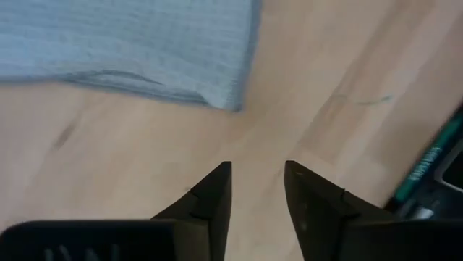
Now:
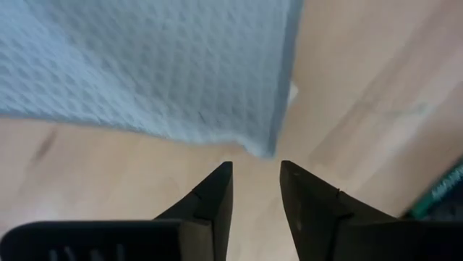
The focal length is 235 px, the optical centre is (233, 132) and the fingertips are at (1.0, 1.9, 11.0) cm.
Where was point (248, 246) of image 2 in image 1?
[246, 236]
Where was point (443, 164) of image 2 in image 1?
[416, 149]
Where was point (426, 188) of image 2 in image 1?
[404, 173]
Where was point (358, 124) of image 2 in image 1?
[336, 113]
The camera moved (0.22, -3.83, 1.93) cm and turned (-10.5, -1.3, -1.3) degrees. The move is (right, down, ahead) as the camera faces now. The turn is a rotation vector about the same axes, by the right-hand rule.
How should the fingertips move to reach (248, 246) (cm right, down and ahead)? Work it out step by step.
Same point in image 1: (246, 236)
Lens distortion: small
With the camera's turn undone = (246, 236) rotated by (10.5, 1.3, 1.3) degrees = (249, 188)
Disparity in y = 188 - 246 = -58 px
Pixels from centre = 188 - 132 = 56 px
Depth = (focal length * move down - pixels from centre * move ahead) / disparity = (235 * (-3.83) - 56 * 1.93) / (-58) = (-900.05 - 108.08) / (-58) = -1008.13 / (-58) = 17.4 cm
Right of the camera = (x - centre x) * depth / focal length = (248 - 233) * 17.4 / 235 = 1.1 cm
Down from the camera = (y - centre y) * depth / focal length = (246 - 132) * 17.4 / 235 = 8.4 cm
Offset = (right, down, depth) - fingertips = (1.1, 8.4, 17.4) - (1.0, 1.9, 11.0) = (0.1, 6.5, 6.4) cm
If I closed now, would that point be between the fingertips? no
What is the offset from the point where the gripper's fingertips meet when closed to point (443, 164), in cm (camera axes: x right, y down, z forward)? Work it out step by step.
Same point in image 1: (416, 149)
Lens distortion: small
With the camera's turn undone = (416, 149) rotated by (10.5, 1.3, 1.3) degrees = (425, 110)
Disparity in y = 110 - 164 = -54 px
Pixels from centre = 110 - 132 = -22 px
Depth = (focal length * move down - pixels from centre * move ahead) / disparity = (235 * (-3.83) - (-22) * 1.93) / (-54) = (-900.05 - (-42.46)) / (-54) = -857.59 / (-54) = 15.9 cm
Right of the camera ≈ 14.4 cm
Down from the camera ≈ 2.2 cm
Offset = (right, down, depth) - fingertips = (14.4, 2.2, 15.9) - (1.0, 1.9, 11.0) = (13.4, 0.3, 4.9) cm
If I closed now, would that point be between the fingertips? no
